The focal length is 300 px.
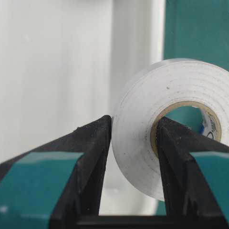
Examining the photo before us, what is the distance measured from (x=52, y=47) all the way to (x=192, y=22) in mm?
118

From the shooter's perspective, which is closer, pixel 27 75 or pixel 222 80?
pixel 222 80

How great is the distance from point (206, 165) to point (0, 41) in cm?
22.3

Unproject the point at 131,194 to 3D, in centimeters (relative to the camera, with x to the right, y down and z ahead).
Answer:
(1.3, 6.4, 24.0)

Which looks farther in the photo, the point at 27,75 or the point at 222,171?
the point at 27,75

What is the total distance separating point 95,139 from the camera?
0.368ft

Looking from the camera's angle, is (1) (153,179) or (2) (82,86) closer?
(1) (153,179)

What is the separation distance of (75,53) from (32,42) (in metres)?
0.036

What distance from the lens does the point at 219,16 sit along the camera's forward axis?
24.9 cm

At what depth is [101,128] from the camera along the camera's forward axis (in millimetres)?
127

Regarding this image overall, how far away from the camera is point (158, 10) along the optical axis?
0.210 metres

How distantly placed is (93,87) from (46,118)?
0.046 meters

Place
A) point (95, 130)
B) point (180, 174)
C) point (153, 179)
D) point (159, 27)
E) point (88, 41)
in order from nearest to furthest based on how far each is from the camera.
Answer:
point (180, 174) < point (95, 130) < point (153, 179) < point (159, 27) < point (88, 41)

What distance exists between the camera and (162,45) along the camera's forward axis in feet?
0.822

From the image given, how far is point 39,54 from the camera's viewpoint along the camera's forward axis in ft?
0.823

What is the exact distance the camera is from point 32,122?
9.97 inches

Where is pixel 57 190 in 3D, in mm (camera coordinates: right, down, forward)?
(-14, 19, 75)

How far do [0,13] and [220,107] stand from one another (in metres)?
0.200

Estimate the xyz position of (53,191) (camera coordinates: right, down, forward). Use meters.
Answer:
(-0.015, 0.019, 0.074)

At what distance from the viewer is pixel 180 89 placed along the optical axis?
13.5 centimetres

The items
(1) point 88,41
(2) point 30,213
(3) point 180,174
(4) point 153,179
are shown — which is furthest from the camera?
(1) point 88,41

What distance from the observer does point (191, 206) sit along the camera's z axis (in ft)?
0.248
